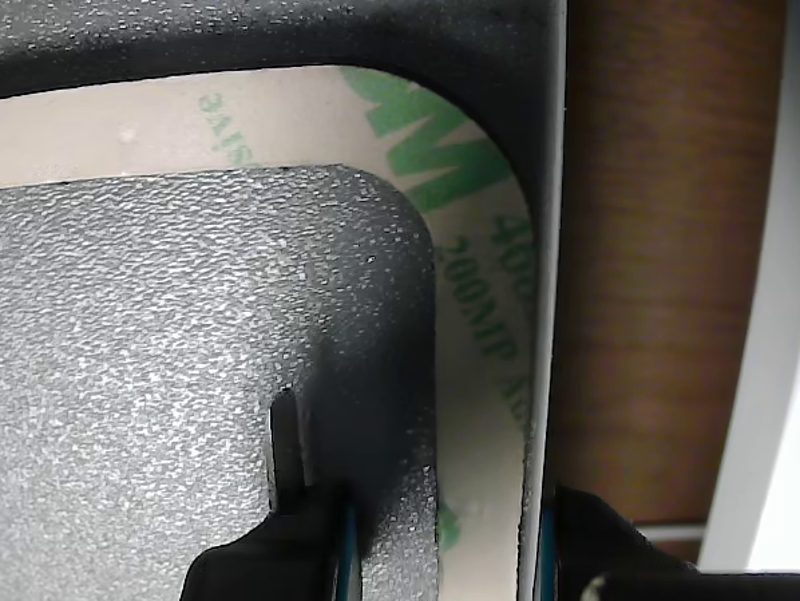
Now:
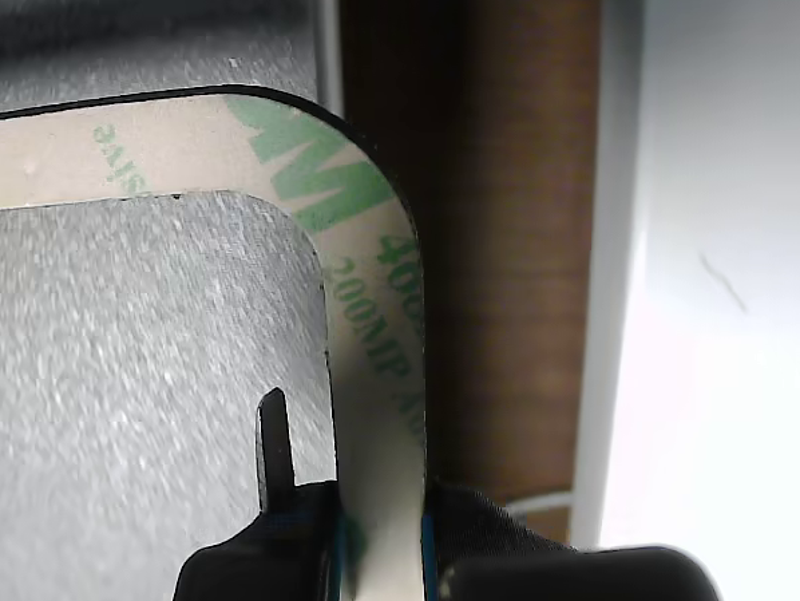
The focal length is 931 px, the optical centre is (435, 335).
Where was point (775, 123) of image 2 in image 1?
out of view
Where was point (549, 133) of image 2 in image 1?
[664, 159]
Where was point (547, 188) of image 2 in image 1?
[658, 215]
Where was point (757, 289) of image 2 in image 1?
out of view
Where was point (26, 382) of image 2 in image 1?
[156, 428]
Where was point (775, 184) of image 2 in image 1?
out of view
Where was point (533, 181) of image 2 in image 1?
[644, 207]
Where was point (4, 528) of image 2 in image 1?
[107, 581]
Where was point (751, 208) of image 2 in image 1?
out of view
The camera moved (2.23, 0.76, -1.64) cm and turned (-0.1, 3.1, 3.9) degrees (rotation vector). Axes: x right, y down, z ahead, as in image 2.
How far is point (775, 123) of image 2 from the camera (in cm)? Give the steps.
In image 1: out of view, so can't triangulate
Depth by eye ~ 16.2 cm
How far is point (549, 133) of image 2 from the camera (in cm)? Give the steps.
In image 1: (664, 159)
Lens distortion: too large to triangulate
Depth by eye ~ 40.7 cm
